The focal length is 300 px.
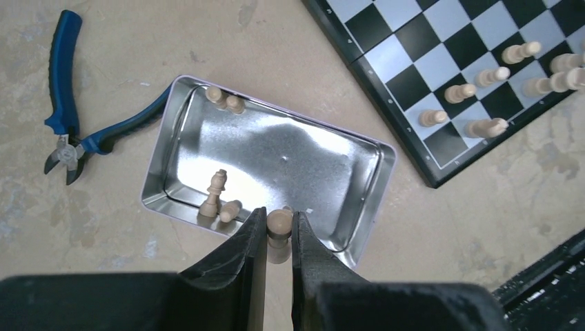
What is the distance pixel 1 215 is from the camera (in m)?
0.29

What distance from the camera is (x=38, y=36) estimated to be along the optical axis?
0.902 feet

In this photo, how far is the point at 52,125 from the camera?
262 millimetres

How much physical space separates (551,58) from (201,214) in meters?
0.35

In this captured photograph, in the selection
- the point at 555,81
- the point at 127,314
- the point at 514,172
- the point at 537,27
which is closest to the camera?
the point at 127,314

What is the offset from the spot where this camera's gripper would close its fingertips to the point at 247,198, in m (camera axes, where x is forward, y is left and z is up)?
(0.144, 0.041, -0.006)

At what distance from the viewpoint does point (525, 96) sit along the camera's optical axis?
27.3 centimetres

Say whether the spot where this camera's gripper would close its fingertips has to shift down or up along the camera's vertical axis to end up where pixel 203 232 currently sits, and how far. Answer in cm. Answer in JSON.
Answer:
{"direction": "down", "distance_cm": 4.1}

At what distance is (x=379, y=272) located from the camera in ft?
1.00

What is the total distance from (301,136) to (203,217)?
118 mm

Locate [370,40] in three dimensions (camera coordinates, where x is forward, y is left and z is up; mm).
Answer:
(266, -67, 114)

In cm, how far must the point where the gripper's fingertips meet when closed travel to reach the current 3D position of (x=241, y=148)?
15.3

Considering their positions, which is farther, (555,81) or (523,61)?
(523,61)

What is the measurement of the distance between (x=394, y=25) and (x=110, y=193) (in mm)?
313

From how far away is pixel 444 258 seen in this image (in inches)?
12.01

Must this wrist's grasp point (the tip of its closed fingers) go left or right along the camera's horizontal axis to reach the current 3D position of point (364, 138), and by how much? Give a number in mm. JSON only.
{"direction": "right", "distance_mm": 69}

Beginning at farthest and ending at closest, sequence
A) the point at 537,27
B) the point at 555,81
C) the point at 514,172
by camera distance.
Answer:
the point at 514,172 > the point at 537,27 > the point at 555,81

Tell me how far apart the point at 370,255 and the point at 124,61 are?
30.5 cm

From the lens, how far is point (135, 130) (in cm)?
27.4

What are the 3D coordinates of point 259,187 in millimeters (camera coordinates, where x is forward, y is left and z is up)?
(292, 36, -20)

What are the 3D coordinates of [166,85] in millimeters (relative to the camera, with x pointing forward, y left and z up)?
(282, 123, 77)

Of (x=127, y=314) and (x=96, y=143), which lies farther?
(x=96, y=143)

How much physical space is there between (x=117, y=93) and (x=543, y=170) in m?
0.43

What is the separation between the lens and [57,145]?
26.8 cm

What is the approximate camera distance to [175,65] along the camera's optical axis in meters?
0.28

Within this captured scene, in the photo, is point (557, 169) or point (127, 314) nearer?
point (127, 314)

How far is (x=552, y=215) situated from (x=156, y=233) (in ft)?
1.32
